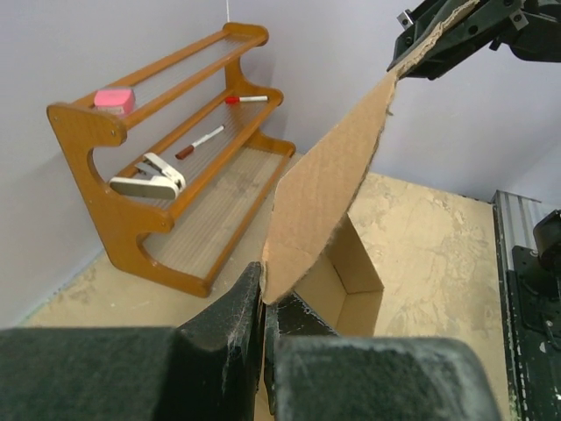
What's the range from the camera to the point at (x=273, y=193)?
~80.0 cm
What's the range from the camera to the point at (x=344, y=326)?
~45.6 cm
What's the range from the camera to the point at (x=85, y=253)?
~61.3 cm
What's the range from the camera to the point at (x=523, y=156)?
~77.0 cm
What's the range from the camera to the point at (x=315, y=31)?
~77.6 cm
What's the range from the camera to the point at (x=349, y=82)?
~81.5 cm
